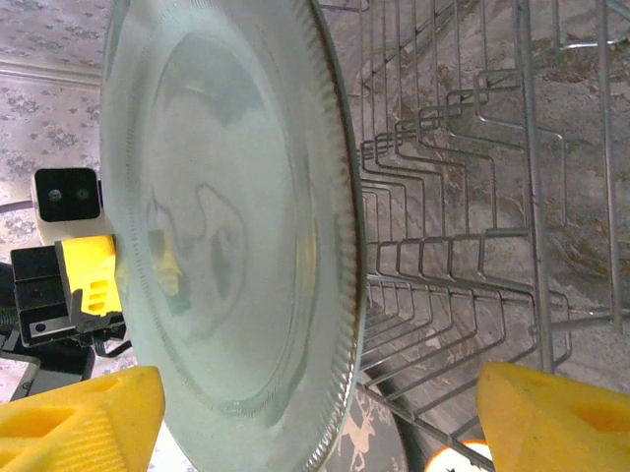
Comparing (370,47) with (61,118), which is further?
(61,118)

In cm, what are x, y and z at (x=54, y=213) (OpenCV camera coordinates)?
(-19.3, -1.7, 28.1)

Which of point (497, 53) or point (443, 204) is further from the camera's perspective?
point (443, 204)

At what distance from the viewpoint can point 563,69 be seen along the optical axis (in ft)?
0.782

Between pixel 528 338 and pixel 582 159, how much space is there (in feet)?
0.401

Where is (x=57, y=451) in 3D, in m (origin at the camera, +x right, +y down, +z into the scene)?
(-0.040, 0.033, 0.058)

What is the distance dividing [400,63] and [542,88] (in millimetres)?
171

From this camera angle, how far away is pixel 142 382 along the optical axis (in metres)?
0.084

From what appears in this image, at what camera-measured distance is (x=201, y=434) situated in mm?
159

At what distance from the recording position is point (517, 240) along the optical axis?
0.887ft

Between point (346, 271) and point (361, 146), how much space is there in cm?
41.6

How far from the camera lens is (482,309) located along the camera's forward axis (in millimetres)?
300

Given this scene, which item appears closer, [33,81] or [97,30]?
[97,30]

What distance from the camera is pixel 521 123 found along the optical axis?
0.873 ft

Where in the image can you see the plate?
(226, 237)

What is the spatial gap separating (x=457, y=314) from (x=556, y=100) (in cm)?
17.8

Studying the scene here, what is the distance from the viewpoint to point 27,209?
0.718m

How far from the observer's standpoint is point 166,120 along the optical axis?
175 millimetres
